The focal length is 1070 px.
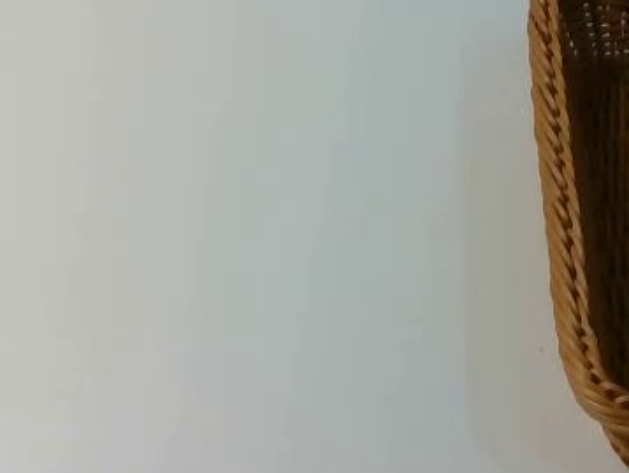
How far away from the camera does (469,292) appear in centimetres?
50.4

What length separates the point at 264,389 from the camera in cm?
47.1

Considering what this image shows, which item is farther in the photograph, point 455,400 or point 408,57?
point 408,57

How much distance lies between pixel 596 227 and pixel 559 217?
0.074m

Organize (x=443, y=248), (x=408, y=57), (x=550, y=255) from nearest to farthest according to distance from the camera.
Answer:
(x=550, y=255), (x=443, y=248), (x=408, y=57)

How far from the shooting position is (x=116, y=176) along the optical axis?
1.846 feet

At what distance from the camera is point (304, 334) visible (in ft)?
1.609

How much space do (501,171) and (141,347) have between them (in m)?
0.206

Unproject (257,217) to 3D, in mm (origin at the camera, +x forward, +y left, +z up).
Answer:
(541, 28, 10)

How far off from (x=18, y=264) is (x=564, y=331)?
26.2 centimetres

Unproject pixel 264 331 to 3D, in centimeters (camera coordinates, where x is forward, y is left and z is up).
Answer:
(49.3, 2.3, -4.3)

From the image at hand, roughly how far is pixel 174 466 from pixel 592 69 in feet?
1.038

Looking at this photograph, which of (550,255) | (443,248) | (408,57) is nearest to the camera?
(550,255)

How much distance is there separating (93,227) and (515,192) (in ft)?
0.694

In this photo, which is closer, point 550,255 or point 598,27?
point 550,255

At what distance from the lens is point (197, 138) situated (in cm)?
58.1

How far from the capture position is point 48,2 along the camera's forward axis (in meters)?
0.665

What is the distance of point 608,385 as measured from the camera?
1.282 ft

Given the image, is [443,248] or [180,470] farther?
[443,248]

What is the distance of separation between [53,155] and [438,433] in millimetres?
255

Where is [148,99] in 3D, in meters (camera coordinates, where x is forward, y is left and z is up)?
(0.603, 0.090, 0.075)

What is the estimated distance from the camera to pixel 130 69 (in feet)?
2.037

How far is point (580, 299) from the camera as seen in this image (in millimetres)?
422
